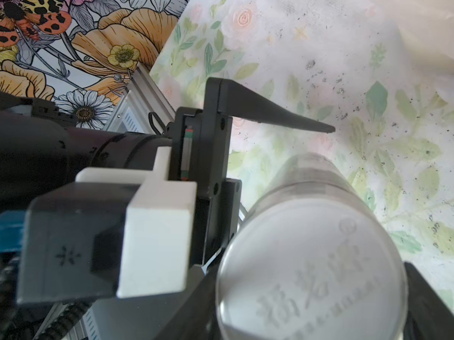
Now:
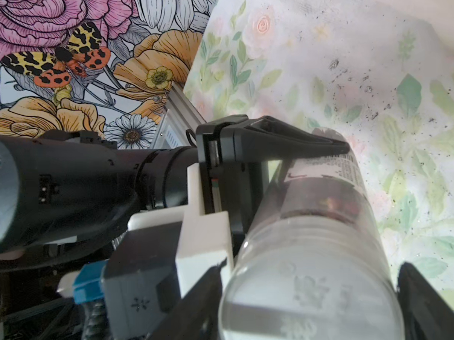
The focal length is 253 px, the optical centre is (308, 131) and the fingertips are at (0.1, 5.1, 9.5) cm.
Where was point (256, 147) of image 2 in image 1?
[241, 101]
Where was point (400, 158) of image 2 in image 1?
[364, 157]
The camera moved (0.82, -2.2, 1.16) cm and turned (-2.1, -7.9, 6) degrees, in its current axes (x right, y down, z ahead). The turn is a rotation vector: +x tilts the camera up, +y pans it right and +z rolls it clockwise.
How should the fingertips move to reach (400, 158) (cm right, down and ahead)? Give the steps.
Same point in image 1: (364, 157)
Lens distortion: small
Without the rotation = (364, 157) rotated by (2.1, 7.9, -6) degrees = (404, 140)
Shift in y = 140 - 158 = -18 px
Pixels from centre = 140 - 131 = 9 px
Depth = (focal length * move down - pixels from centre * move ahead) / shift = (253 * (-2.2) - 9 * 1.16) / (-18) = (-556.6 - 10.44) / (-18) = -567.04 / (-18) = 31.5 cm
Right of the camera: about 11.4 cm
Down from the camera: about 3.1 cm
From the fingertips = (right, down, depth) - fingertips = (11.4, 3.1, 31.5) - (0.1, 5.1, 9.5) = (11.3, -2.0, 22.0) cm
Between the fingers? no
